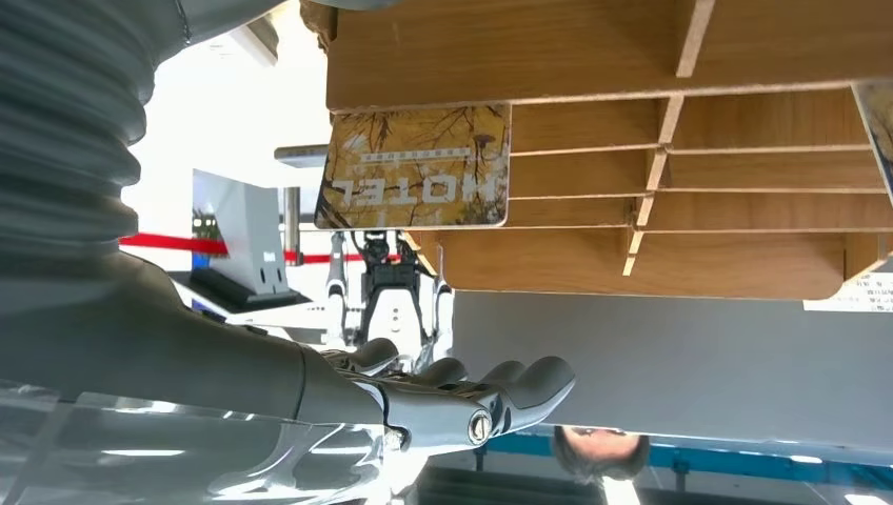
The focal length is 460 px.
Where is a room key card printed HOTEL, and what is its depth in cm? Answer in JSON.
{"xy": [417, 162], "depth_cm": 13.4}
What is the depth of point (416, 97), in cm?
13.8
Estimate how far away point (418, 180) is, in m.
0.132
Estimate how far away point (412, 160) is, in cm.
13.5
